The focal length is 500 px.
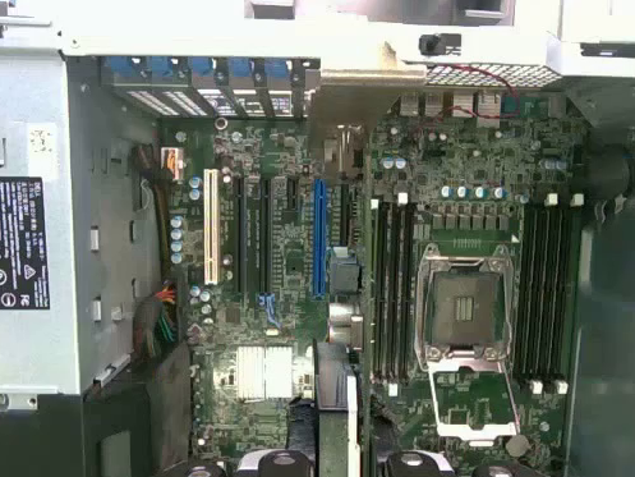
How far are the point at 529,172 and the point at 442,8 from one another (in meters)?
0.104

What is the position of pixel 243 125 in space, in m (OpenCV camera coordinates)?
(-0.040, -0.060, 0.274)

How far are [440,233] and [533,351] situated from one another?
0.090 m

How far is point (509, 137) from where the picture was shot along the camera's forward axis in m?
0.284

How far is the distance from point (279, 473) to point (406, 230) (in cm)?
19.9

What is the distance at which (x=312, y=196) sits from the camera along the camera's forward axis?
27.8 cm

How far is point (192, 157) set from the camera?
273mm

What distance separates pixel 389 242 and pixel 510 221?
0.233ft

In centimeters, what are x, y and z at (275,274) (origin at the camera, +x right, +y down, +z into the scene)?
(-2.3, 2.0, 27.9)

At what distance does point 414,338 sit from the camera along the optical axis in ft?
0.934

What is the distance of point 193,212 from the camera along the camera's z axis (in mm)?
274

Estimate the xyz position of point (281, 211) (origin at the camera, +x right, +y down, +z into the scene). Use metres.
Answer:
(-0.020, -0.014, 0.277)

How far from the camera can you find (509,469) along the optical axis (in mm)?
99

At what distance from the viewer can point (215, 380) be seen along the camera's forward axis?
11.00 inches

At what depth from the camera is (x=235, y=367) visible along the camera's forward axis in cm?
28.0

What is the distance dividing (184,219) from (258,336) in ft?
0.251

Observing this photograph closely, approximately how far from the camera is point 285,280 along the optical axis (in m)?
0.279

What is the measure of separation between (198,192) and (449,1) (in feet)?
0.574
